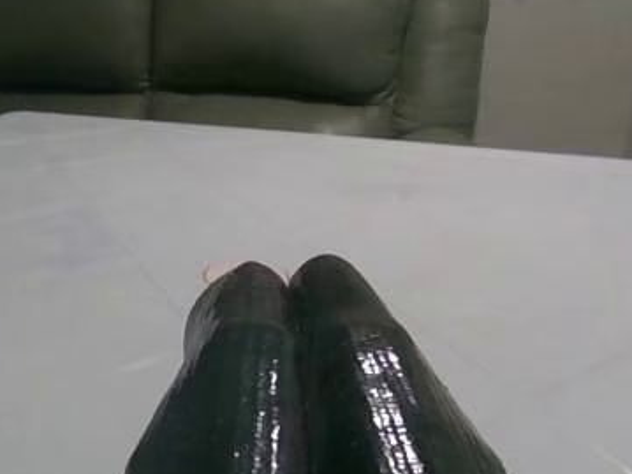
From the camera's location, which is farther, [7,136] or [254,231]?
[7,136]

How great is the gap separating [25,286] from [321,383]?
12.74 inches

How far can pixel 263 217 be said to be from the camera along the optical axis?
0.49 m

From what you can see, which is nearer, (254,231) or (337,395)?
(337,395)

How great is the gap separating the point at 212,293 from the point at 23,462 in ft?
0.57

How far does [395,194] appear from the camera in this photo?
0.56 metres

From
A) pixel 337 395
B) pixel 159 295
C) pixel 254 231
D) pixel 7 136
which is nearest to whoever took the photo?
pixel 337 395

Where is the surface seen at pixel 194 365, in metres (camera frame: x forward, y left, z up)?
(0.072, 0.013, -0.013)

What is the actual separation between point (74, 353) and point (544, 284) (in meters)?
0.26

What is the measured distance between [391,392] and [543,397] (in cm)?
25.1

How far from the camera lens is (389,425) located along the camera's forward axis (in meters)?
0.07

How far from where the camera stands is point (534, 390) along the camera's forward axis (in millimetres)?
303

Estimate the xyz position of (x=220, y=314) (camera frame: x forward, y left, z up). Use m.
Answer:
(0.080, 0.011, -0.009)

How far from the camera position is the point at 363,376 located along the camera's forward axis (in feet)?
0.23

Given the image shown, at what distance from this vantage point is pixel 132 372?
28.7cm

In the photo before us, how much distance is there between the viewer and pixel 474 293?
391 mm

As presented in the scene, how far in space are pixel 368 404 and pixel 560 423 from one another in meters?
0.24

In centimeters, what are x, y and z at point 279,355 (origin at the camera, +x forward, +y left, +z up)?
(7.3, 0.4, -1.2)

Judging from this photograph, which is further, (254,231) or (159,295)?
(254,231)

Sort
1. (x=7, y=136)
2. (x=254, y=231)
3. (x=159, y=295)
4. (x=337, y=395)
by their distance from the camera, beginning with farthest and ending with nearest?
(x=7, y=136) > (x=254, y=231) > (x=159, y=295) > (x=337, y=395)

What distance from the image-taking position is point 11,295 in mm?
346

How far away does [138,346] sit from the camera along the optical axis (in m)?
0.31

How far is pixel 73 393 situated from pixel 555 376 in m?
0.20
